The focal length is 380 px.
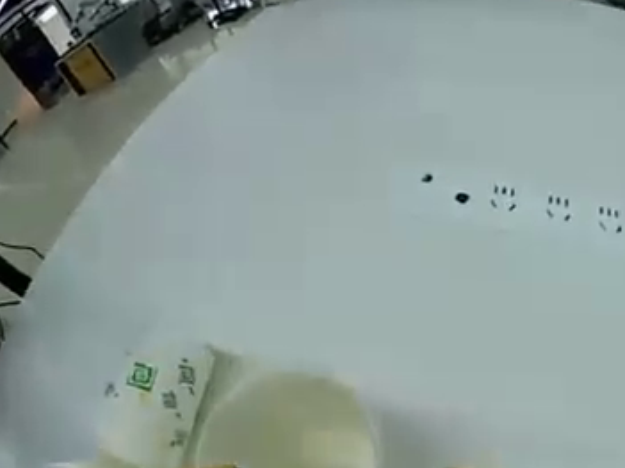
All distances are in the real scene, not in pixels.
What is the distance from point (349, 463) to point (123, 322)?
9.19 inches

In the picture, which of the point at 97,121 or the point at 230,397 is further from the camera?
the point at 97,121

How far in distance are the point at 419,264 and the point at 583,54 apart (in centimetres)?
38.9

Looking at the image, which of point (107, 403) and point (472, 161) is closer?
point (107, 403)

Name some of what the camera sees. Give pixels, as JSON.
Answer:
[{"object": "open cup", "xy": [287, 461]}]

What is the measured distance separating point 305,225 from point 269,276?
0.05m

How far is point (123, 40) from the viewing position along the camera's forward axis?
3.60 m

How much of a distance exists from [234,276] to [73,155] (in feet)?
11.05

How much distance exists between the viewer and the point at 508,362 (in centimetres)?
18.1

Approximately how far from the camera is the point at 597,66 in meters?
0.32

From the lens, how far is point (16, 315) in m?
0.39

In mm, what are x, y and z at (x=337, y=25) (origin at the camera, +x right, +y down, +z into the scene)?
(36, -355, 561)

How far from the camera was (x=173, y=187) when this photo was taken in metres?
0.40

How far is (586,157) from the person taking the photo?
24.9cm

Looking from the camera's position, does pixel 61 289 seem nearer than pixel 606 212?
No

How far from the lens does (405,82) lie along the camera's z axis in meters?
0.38

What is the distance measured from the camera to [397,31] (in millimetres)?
485

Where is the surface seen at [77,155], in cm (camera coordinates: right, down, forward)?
(-205.4, -76.4, 278.6)
